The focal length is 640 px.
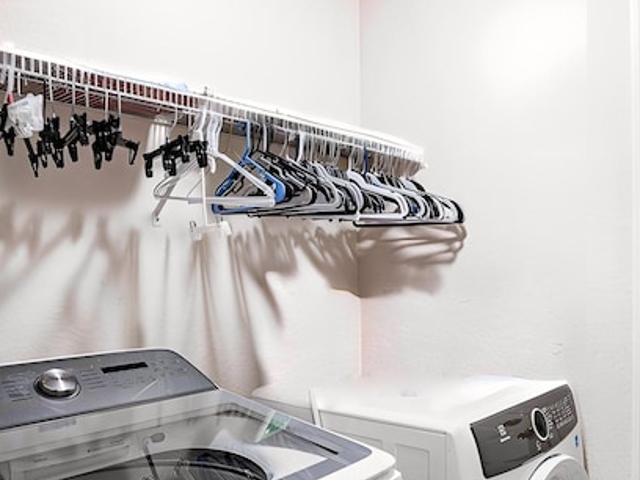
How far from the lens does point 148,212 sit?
191 centimetres

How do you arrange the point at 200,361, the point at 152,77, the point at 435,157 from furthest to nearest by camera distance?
1. the point at 435,157
2. the point at 200,361
3. the point at 152,77

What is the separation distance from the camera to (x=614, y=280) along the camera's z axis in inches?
78.7

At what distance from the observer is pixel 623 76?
2010mm

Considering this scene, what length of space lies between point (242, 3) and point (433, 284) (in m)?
1.22

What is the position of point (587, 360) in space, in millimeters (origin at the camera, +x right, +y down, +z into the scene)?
(879, 395, 2044)

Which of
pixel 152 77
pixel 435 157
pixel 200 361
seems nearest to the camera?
pixel 152 77

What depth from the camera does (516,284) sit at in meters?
2.22

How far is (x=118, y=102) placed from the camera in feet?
5.38

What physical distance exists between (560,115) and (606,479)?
3.95 ft

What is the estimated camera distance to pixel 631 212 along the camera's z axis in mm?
1967

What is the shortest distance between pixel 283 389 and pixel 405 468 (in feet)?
1.92

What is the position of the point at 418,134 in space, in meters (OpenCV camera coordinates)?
(0.38, -0.41, 2.51)

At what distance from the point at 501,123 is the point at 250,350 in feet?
3.93

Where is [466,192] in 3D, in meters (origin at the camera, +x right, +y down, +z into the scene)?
(0.55, -0.18, 2.37)

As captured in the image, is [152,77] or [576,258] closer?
[152,77]

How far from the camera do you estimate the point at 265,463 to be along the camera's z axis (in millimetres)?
1226

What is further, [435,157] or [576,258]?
[435,157]

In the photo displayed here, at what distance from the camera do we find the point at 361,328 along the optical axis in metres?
2.65

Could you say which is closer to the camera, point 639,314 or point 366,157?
point 639,314

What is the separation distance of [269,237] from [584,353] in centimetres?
114

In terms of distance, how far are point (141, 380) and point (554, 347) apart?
4.50 ft

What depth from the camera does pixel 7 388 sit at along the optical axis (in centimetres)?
130
